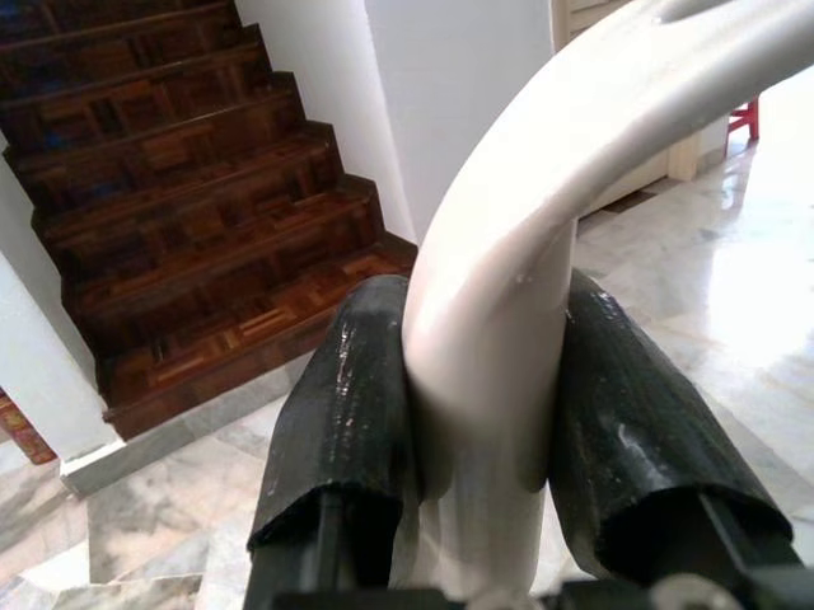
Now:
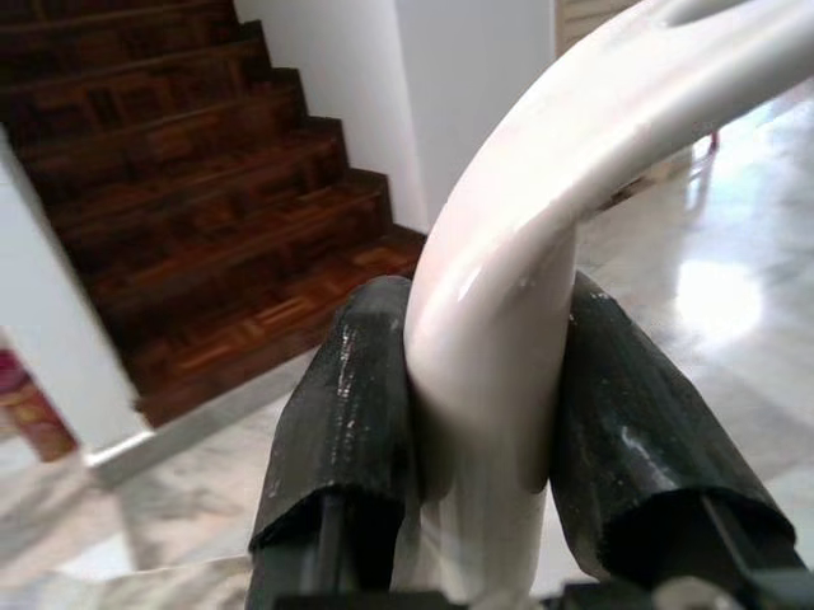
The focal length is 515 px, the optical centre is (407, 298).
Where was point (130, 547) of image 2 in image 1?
[92, 557]
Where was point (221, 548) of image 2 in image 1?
[172, 565]
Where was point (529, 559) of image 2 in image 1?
on the gripper
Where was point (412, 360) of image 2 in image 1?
moved
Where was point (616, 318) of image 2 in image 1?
on the gripper
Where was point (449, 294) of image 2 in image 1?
moved
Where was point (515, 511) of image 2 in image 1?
on the gripper
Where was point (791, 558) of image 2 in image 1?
on the gripper
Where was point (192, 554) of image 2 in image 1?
[145, 570]
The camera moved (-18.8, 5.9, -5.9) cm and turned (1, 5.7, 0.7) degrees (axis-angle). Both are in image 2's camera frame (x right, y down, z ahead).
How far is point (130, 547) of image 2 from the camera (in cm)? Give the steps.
In image 1: (92, 557)
Lens distortion: small
Corrected for the turn = (92, 557) rotated by (-1, -5.7, -0.7) degrees = (17, 592)
Disparity in x = 17 - 130 = -113 px
Pixels from centre = 17 - 407 = -390 px
Depth = (focal length * move right - pixels from centre * move ahead) / disparity = (515 * (-18.8) - (-390) * (-5.9)) / (-113) = (-9682 - 2301) / (-113) = -11983 / (-113) = 106.0 cm
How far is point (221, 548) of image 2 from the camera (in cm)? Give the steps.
In image 1: (172, 565)
Lens distortion: small
Corrected for the turn = (172, 565) rotated by (-1, -5.7, -0.7) degrees = (108, 594)
Disparity in x = 108 - 221 = -113 px
Pixels from centre = 108 - 407 = -299 px
Depth = (focal length * move right - pixels from centre * move ahead) / disparity = (515 * (-18.8) - (-299) * (-5.9)) / (-113) = (-9682 - 1764.1) / (-113) = -11446.1 / (-113) = 101.3 cm
